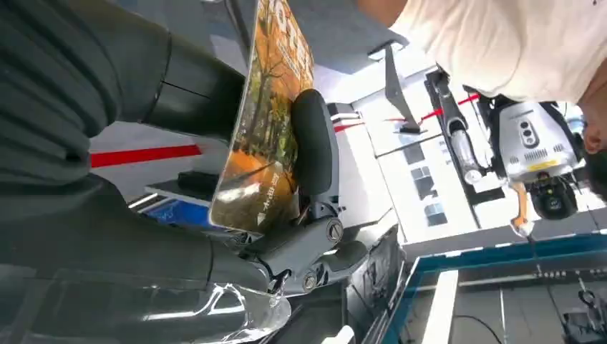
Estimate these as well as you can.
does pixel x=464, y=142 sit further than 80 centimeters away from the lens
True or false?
true
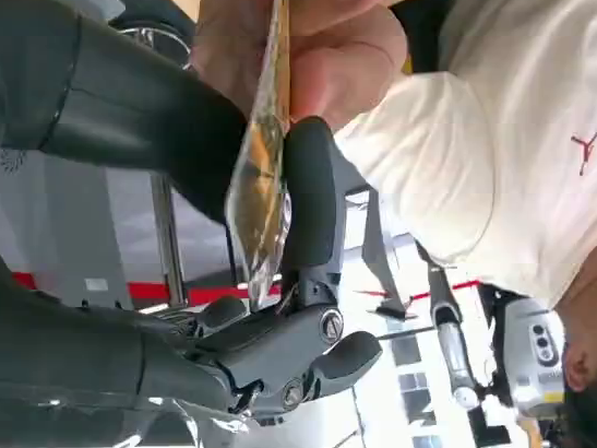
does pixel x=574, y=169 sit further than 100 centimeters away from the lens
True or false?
false
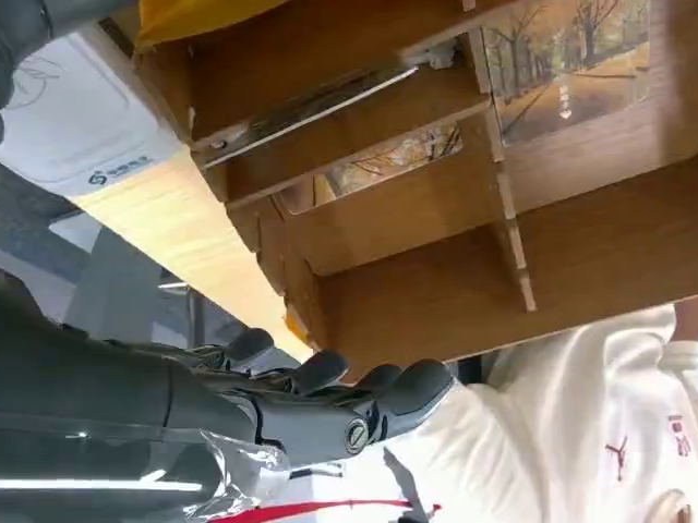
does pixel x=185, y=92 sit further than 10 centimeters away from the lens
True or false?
true
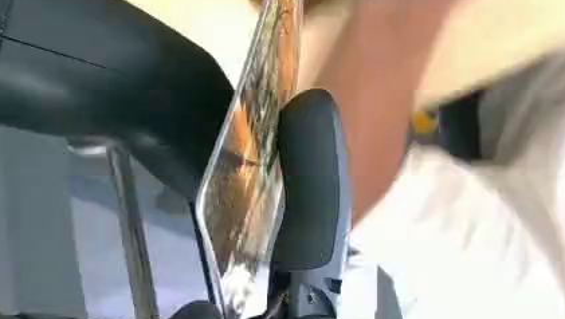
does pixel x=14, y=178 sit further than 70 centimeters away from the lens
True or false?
true
